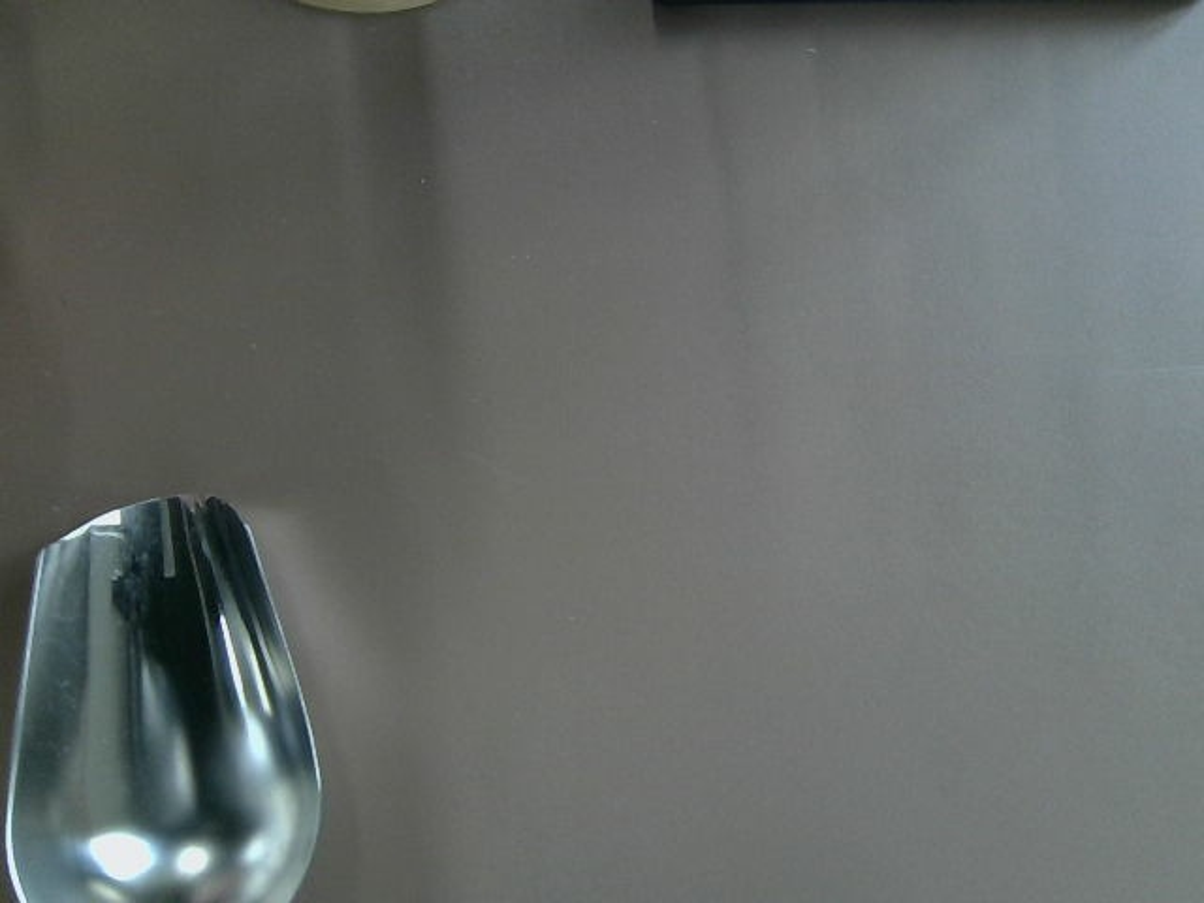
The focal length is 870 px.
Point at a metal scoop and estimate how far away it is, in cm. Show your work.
Location: (164, 785)
Edge pixels: (19, 699), (301, 699)
Size in pixels = 301 − 19 = 282 px
True size ≈ 8.7 cm
Distance = focal length × true size / size in pixels = 870 × 8.7 / 282 = 26.8 cm
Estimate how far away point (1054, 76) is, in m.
0.316
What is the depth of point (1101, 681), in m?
0.320
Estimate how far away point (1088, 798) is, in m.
0.321
